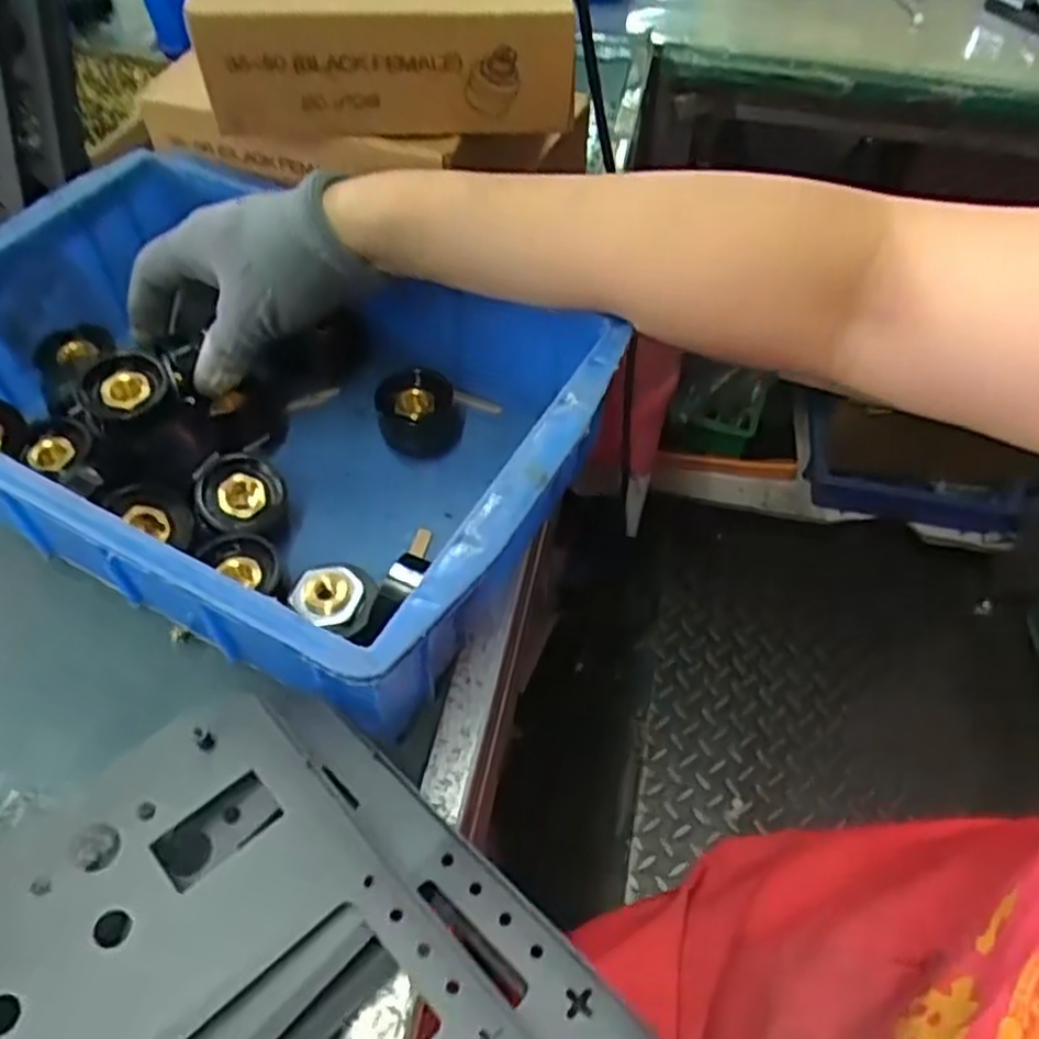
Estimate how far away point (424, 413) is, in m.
0.398
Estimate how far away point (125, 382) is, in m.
0.349
